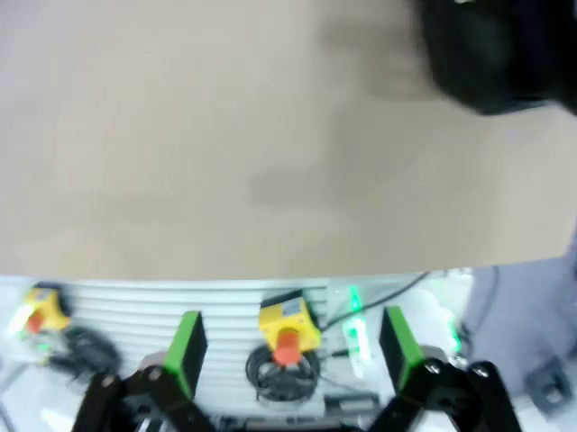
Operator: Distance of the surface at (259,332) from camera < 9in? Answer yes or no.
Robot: No.
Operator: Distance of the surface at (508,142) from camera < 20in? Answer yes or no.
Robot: Yes.
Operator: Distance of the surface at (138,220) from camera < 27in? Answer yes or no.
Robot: Yes.
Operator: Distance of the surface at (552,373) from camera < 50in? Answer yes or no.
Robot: No.
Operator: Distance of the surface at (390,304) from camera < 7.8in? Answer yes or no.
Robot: No.
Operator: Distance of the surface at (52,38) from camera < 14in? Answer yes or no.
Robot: Yes.
